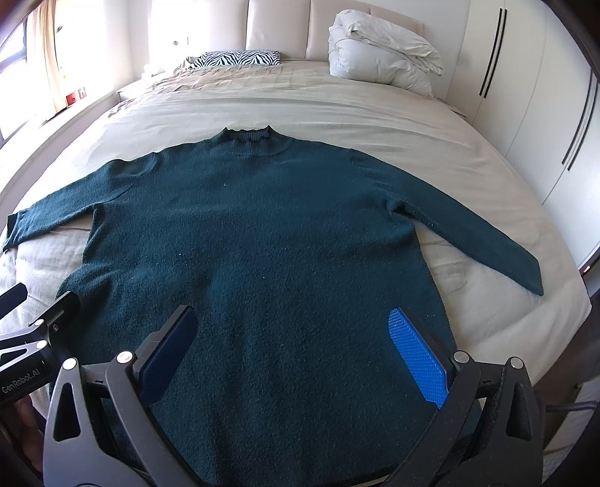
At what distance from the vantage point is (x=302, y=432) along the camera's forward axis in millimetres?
178

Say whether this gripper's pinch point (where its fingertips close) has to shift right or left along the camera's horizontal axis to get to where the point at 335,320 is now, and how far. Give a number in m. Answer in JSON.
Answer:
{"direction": "right", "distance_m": 0.046}

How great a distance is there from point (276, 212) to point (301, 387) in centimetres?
24.9

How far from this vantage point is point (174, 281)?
0.880 ft

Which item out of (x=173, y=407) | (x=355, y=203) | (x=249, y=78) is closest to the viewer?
(x=173, y=407)

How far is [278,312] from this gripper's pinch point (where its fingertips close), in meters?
0.142

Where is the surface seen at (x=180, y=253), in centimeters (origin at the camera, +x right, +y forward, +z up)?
(-16.0, 29.5, -1.5)

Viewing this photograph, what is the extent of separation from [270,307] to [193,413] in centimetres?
15.6

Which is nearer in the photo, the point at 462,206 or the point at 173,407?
the point at 173,407

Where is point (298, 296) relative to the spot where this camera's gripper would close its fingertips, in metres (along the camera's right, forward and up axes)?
(0.002, 0.147, -0.029)

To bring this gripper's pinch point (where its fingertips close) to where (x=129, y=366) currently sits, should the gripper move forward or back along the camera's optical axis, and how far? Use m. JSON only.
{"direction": "back", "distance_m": 0.073}

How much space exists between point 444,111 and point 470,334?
117.4 cm

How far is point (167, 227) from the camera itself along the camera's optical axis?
0.319m

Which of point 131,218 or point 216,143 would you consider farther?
point 216,143

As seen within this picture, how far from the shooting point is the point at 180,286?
0.266 m

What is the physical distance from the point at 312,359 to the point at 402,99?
114.4cm

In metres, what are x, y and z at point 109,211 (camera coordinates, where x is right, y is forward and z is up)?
(-0.344, 0.323, 0.058)

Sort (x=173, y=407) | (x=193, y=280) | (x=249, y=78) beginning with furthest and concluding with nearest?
(x=249, y=78), (x=193, y=280), (x=173, y=407)

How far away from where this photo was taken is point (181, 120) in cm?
57.5

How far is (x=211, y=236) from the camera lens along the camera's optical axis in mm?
318

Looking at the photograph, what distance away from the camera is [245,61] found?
1.205 m

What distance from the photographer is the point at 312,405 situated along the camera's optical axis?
19.8 cm

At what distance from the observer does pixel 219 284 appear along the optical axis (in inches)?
10.84

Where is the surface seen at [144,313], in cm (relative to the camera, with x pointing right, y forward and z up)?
(-18.8, 23.5, -8.9)

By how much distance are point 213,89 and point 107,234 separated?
33.24 inches

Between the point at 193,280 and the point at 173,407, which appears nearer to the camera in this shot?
the point at 173,407

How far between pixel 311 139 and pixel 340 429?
0.556m
